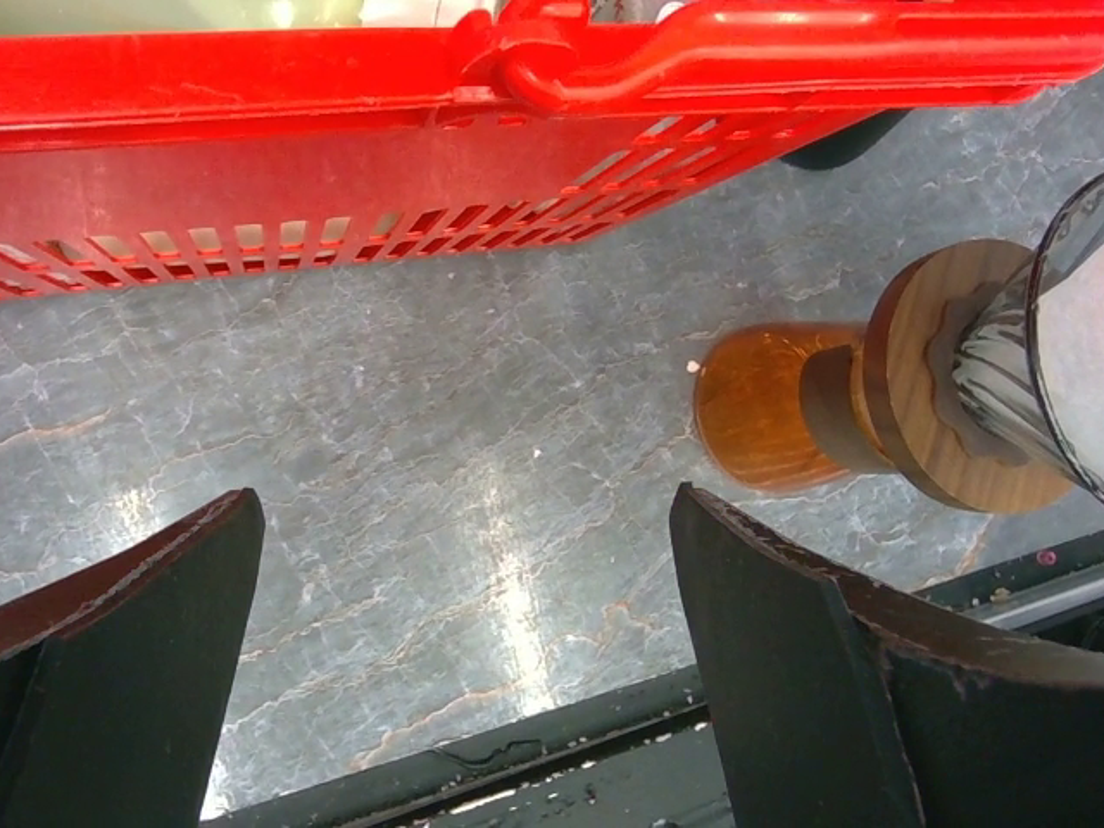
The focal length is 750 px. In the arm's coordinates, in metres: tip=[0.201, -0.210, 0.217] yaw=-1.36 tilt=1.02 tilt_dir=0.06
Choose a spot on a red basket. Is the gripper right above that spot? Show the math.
Red basket: pixel (218, 112)
Going straight down, the gripper lands at: (365, 506)
Error right in the image ≈ -0.048 m
Error up in the image ≈ 0.062 m
Image right, in the arm's axes = (cos(yaw), sin(yaw)) = (cos(-1.36), sin(-1.36)) = (0.209, -0.978)
Image up, in the arm's axes = (-sin(yaw), cos(yaw)) = (0.978, 0.209)
Move = error right × image right + error up × image up = -0.048 × (0.209, -0.978) + 0.062 × (0.978, 0.209) = (0.051, 0.060) m
Goal = tip + move = (0.201, -0.210) + (0.051, 0.060) = (0.252, -0.150) m
Length of the move = √(0.051² + 0.060²) = 0.079 m
Lined up (within 0.02 m)? 0.079 ≥ 0.02, so no
